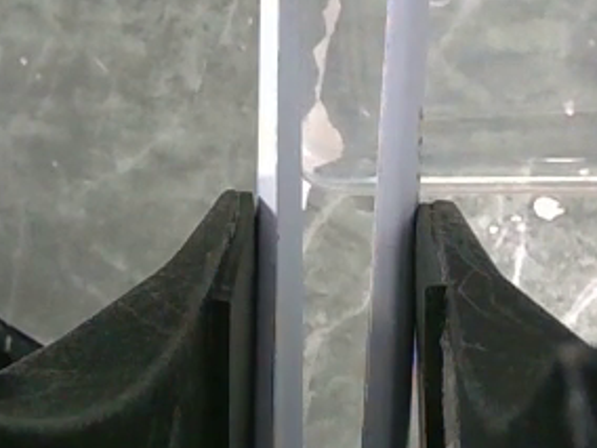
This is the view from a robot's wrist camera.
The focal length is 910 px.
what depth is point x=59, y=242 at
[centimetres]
Approx. 39.1 cm
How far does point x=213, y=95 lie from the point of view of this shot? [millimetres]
Approx. 321 mm
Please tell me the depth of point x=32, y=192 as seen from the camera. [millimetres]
Approx. 396 mm
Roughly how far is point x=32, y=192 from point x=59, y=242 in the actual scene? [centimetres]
Approx. 2.5 cm
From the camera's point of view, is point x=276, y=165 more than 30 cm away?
No
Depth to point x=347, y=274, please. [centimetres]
Approx. 29.9 cm
